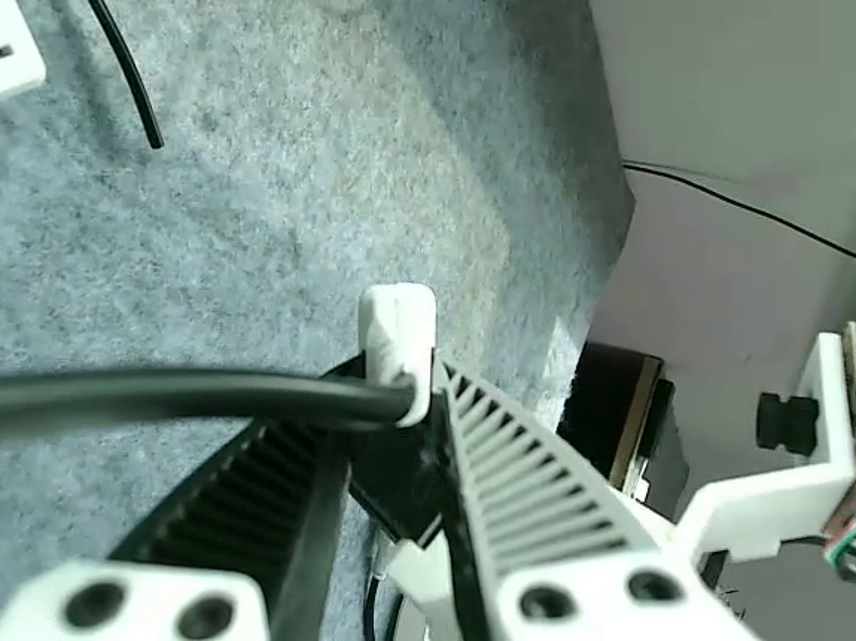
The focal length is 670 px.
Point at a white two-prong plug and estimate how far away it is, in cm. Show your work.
Pixel: (399, 332)
Endpoints: (365, 355), (433, 355)
Span in the image = 433 - 365 = 68 px
Actual span ≈ 1.2 cm
Distance from the camera = focal length × actual span / span in the image = 670 × 1.2 / 68 = 11.8 cm
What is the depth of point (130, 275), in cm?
20.2
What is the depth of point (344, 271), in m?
0.299
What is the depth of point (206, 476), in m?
0.095
